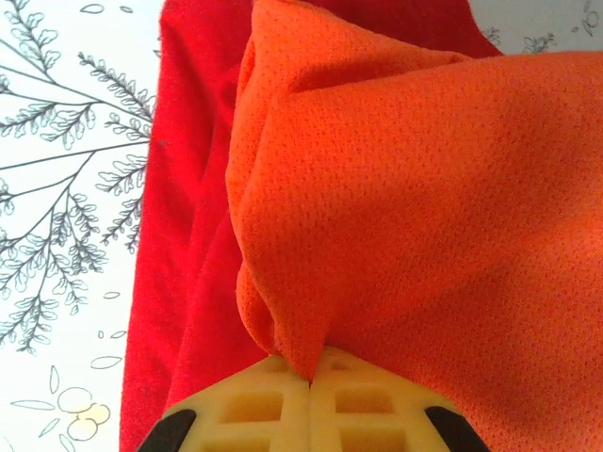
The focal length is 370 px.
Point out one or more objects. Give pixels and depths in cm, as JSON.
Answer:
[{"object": "red t-shirt", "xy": [188, 188], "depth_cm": 11.0}, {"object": "orange t-shirt", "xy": [424, 188], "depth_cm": 7.7}]

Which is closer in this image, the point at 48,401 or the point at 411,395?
the point at 411,395

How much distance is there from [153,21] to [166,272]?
0.248ft

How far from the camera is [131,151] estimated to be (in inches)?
4.36

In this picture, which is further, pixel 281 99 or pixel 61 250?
pixel 61 250

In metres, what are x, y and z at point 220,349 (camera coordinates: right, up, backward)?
(-0.024, -0.035, -0.105)

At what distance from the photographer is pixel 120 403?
116 mm

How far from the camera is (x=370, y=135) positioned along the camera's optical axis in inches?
2.95

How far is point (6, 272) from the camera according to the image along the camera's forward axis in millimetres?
105

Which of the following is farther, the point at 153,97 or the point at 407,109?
the point at 153,97

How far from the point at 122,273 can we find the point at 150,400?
4.0 cm

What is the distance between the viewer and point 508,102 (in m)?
0.079

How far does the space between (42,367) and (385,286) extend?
0.344ft

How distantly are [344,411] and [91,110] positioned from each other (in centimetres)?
10.6

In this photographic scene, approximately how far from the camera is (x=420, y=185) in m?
0.077

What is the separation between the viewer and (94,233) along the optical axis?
0.110m

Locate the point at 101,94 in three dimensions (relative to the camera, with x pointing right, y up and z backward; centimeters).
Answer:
(-6.0, 3.9, -10.7)

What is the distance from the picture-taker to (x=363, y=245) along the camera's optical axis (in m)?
0.079
